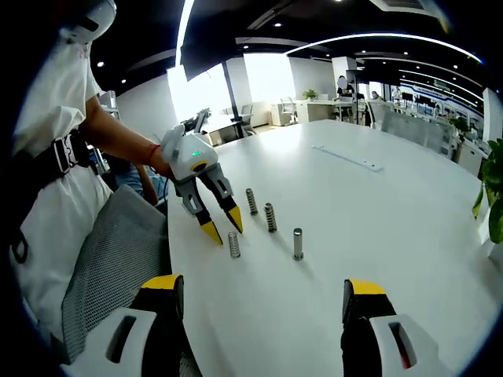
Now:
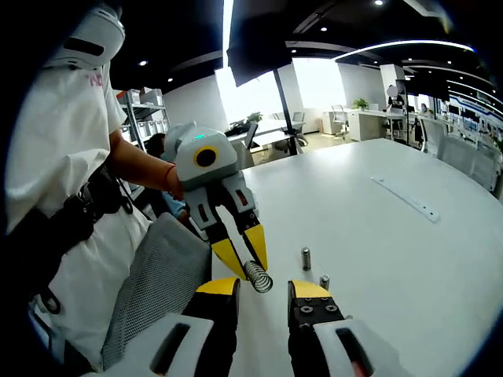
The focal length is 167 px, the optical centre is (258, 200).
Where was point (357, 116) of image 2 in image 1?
[305, 106]
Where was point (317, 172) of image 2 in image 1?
[264, 147]
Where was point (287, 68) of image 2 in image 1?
[237, 63]
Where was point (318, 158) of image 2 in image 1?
[266, 137]
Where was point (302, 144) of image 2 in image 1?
[251, 135]
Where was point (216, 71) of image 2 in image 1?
[168, 70]
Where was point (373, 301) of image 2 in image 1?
[331, 232]
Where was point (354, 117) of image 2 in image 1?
[302, 107]
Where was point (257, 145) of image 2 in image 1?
[205, 132]
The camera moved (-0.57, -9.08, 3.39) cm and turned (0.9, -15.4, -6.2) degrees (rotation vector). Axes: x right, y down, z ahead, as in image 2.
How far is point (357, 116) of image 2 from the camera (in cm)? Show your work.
In image 1: (305, 106)
Lens distortion: too large to triangulate
Depth by eye ≈ 290.8 cm
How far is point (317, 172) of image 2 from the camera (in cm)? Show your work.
In image 1: (264, 147)
Lens distortion: small
Corrected for the turn = (264, 147) rotated by (-0.9, 15.4, 6.2) degrees = (316, 151)
Parallax in y = 151 - 172 = -21 px
Pixels from centre = 151 - 200 = -49 px
Depth = (focal length × move down - pixels from centre × move ahead) / parallax = (167 × (-9.08) - (-49) × 3.39) / (-21) = (-1516.36 - (-166.11)) / (-21) = -1350.25 / (-21) = 64.3 cm
